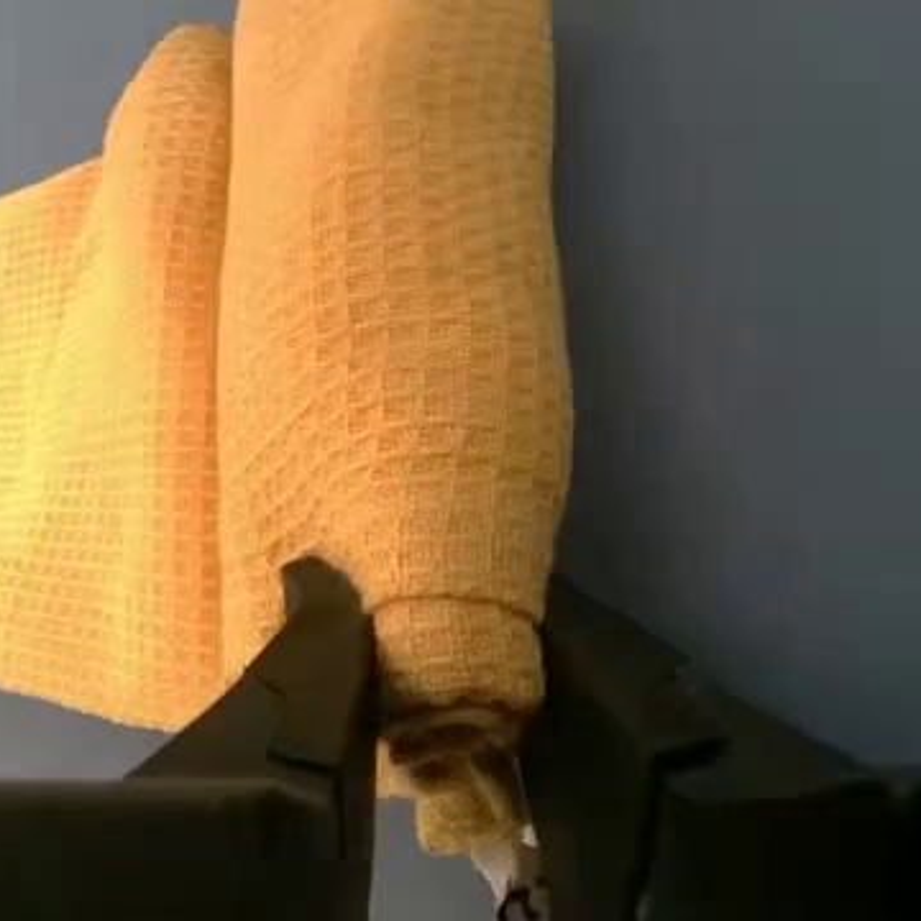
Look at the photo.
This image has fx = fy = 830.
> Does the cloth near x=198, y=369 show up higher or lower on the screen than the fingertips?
higher
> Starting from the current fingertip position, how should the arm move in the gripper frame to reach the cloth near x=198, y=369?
left: 36 mm / up: 25 mm / forward: 35 mm
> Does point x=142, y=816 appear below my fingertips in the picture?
yes
